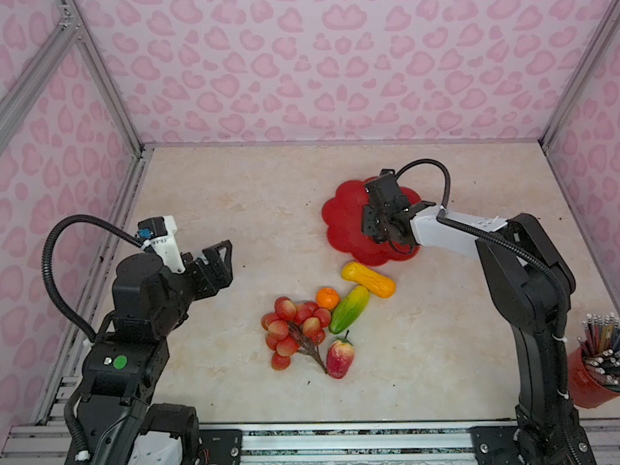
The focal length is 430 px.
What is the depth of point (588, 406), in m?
0.80
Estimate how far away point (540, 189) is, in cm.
113.2
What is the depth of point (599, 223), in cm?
107.0
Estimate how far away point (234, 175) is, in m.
1.17
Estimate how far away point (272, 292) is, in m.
0.95
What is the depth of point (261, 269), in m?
0.99
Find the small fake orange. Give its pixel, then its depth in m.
(327, 298), 0.891 m
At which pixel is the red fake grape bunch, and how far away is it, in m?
(296, 327), 0.856 m
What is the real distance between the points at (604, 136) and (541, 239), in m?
0.63
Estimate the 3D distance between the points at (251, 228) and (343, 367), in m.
0.40
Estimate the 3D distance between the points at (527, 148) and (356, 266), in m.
0.67
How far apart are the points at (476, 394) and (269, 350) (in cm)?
40.4
